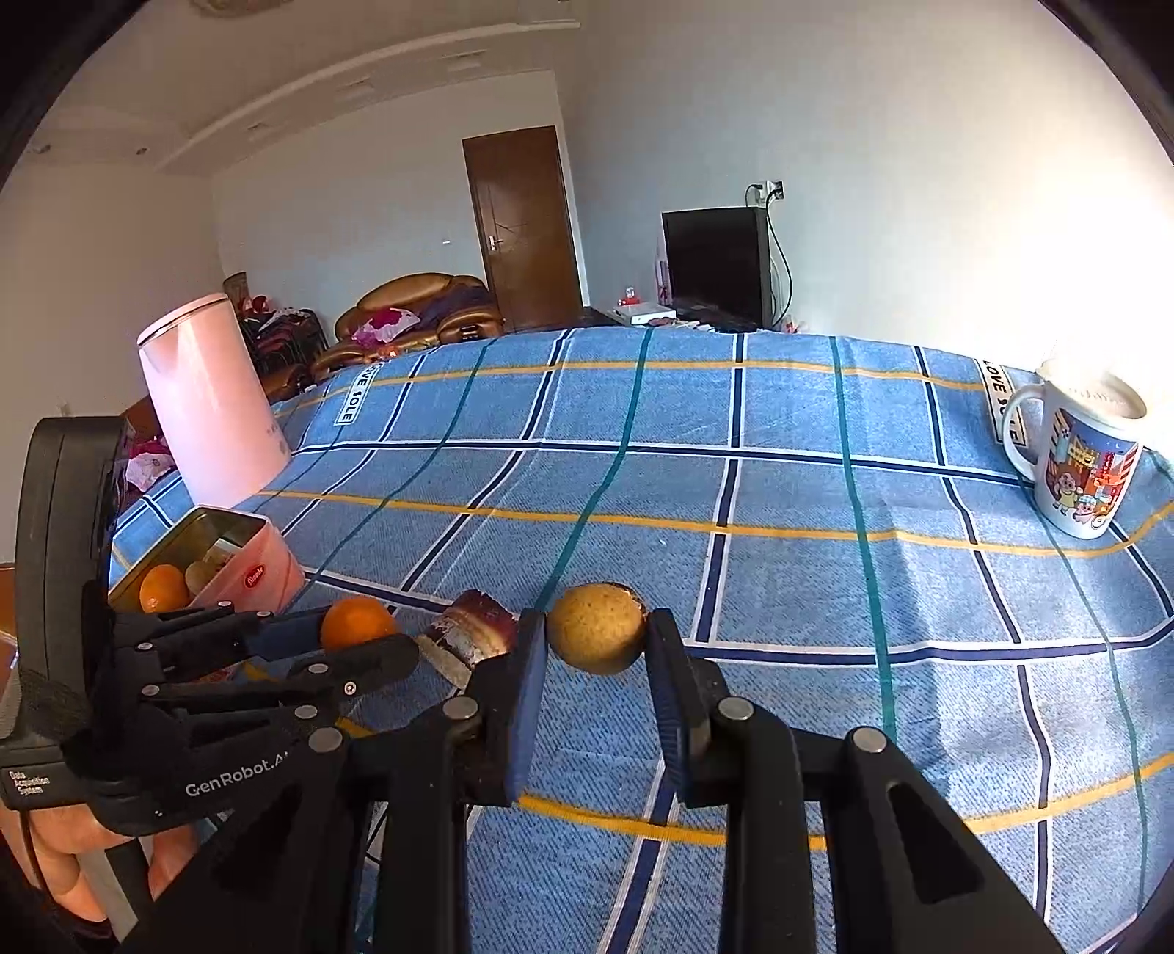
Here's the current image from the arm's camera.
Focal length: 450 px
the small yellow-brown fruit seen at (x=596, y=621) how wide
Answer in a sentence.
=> I'd estimate 2.5 centimeters.
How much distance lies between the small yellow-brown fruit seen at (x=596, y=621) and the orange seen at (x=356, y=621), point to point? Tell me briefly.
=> Straight line: 10.5 centimeters.
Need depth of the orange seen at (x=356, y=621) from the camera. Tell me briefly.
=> 15.6 centimeters from the camera.
